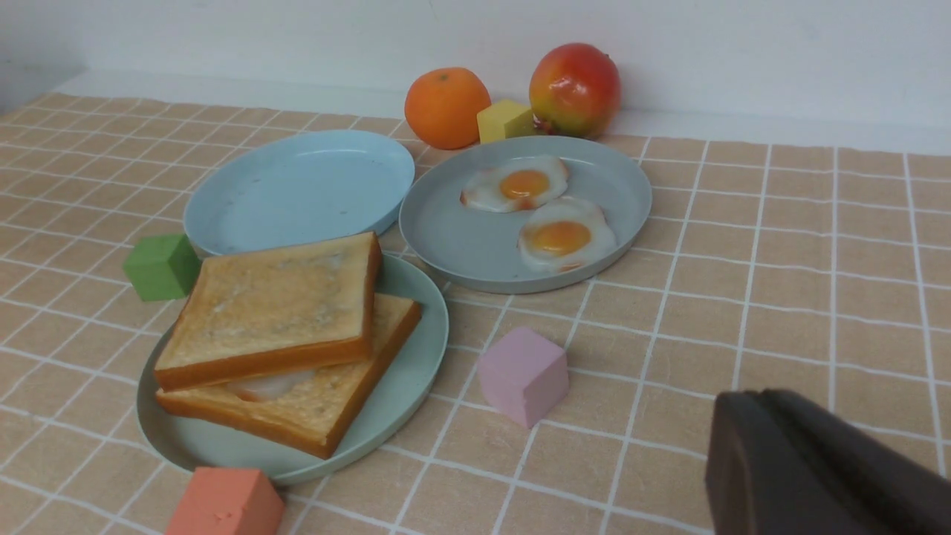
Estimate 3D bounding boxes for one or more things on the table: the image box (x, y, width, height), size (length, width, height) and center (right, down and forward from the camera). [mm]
1. pink block: [477, 327, 91, 101]; [38, 36, 35]; [27, 63, 363] mm

